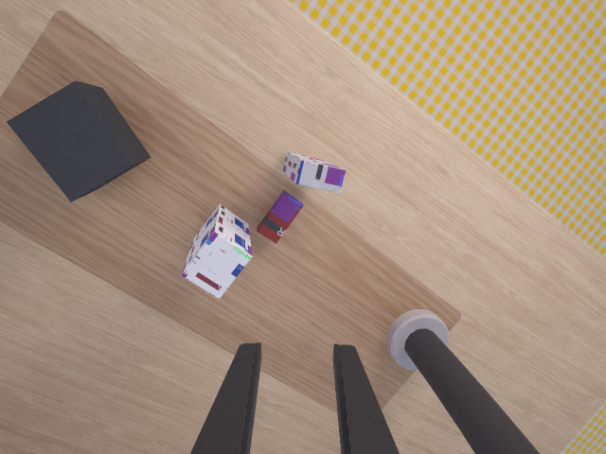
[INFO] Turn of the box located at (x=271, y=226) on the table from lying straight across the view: 54 deg
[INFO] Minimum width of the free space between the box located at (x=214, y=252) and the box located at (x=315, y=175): 3.1 in
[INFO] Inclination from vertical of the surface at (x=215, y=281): 90 deg
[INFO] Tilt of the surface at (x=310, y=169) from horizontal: 0 deg
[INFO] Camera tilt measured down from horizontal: 72 deg
